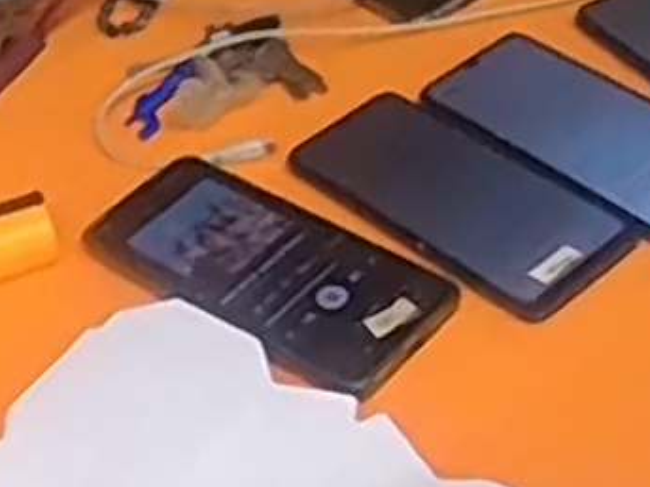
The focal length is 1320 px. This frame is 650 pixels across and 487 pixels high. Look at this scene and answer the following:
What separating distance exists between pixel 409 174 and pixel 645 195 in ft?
0.358

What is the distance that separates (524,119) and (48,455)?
291 millimetres

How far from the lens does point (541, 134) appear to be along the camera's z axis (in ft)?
2.139

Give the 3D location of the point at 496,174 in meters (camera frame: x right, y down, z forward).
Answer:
(0.081, -0.033, 0.631)

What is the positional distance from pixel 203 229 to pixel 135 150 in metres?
0.087

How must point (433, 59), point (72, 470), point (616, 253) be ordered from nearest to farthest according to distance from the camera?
point (72, 470)
point (616, 253)
point (433, 59)

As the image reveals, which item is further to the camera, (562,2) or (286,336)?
(562,2)

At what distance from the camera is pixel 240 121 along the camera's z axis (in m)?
0.679

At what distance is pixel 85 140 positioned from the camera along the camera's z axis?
689mm

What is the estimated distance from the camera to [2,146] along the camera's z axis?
2.286 feet

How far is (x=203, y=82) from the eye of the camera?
2.263 feet

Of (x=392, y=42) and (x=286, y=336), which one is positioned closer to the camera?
(x=286, y=336)

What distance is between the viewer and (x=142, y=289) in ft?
1.958

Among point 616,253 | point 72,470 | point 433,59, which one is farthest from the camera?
point 433,59

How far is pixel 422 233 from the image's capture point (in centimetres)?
60.2

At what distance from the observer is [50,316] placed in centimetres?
60.3

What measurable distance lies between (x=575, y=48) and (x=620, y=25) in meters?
0.029

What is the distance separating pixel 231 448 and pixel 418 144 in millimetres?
199

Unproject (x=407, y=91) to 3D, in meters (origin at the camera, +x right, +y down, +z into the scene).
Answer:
(0.042, -0.079, 0.685)

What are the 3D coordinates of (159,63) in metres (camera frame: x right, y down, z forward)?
(-0.090, -0.098, 0.716)

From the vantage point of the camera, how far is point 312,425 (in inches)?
20.40
